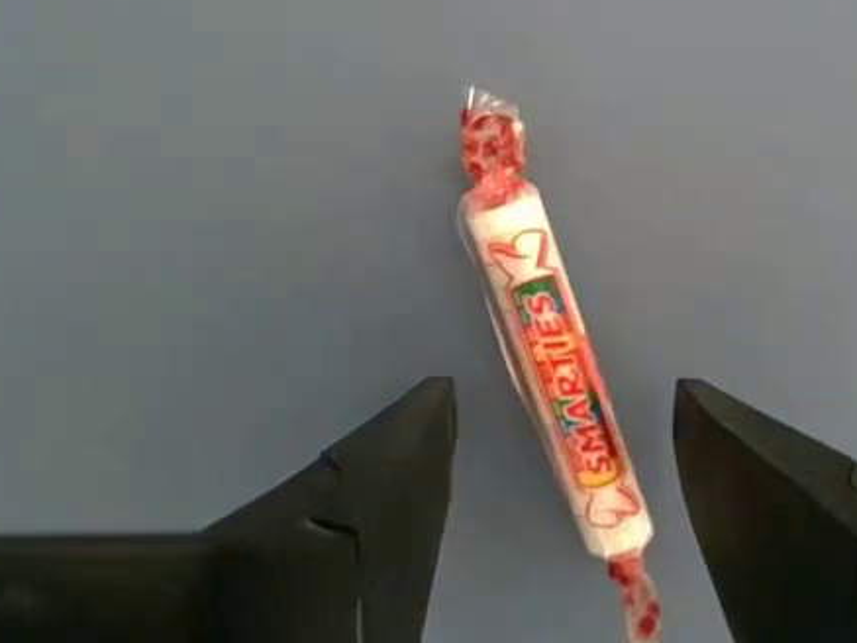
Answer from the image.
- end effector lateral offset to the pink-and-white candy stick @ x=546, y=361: Left by 0.5 cm
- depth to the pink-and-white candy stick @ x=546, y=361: 10.1 cm
